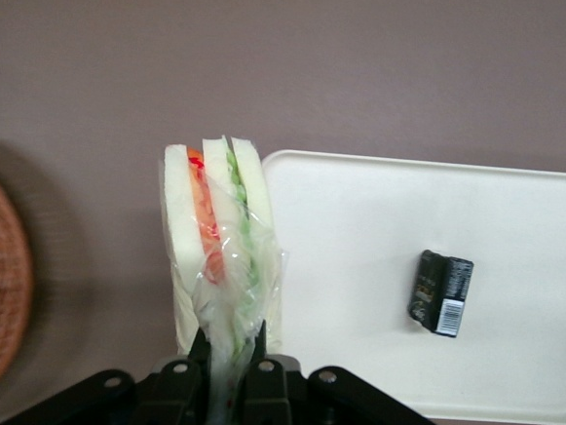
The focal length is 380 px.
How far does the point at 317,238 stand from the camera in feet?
1.275

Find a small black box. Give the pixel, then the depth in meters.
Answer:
(440, 292), 0.349 meters

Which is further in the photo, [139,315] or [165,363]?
[139,315]

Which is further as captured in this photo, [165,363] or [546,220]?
[546,220]

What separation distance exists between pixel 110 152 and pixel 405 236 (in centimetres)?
31.5

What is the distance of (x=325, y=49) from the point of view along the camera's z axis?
0.384m

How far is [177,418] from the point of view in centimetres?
8.7

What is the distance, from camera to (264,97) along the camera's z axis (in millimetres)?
384

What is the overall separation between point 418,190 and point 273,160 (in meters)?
0.153

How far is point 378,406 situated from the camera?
9.6 cm

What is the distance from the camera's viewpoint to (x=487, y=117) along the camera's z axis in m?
0.391

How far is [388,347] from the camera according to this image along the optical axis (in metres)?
0.397

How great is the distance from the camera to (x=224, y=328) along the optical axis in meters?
0.136

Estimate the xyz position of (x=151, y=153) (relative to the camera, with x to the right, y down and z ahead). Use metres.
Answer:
(-0.134, -0.060, 0.383)

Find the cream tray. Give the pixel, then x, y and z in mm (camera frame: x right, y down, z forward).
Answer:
[356, 265], at (76, 55, 392)

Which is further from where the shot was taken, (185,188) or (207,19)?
(207,19)

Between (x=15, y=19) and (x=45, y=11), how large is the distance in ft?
0.102

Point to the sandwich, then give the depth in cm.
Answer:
[219,236], 16.2 cm

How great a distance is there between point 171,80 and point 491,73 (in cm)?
32.8

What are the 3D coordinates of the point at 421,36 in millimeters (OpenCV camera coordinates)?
(142, -180, 386)
